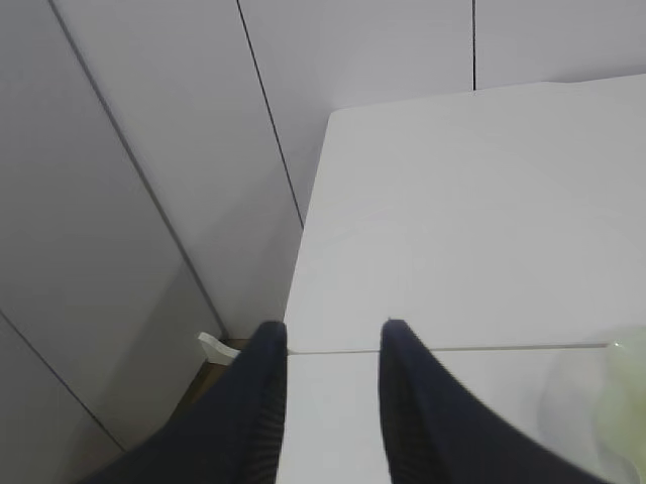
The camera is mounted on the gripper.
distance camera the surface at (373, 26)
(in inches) Depth: 35.0 inches.
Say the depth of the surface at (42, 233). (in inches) 35.4 inches, roughly.
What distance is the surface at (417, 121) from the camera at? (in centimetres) Maybe 90.1 centimetres.
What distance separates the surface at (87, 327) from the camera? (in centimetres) The depth is 100.9 centimetres.
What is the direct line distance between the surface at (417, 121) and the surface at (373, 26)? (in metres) My estimate is 0.185 metres.
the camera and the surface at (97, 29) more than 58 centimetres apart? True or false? true
